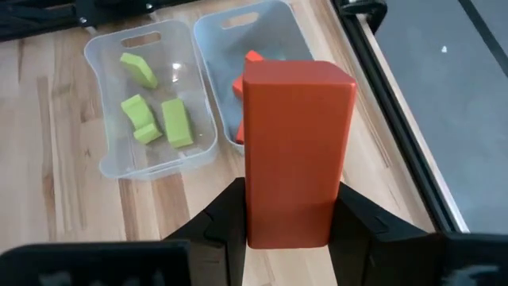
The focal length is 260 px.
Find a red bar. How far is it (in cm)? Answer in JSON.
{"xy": [291, 151], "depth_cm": 7.7}
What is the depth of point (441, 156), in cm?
131.4
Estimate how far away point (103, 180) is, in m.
0.37
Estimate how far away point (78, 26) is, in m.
0.44
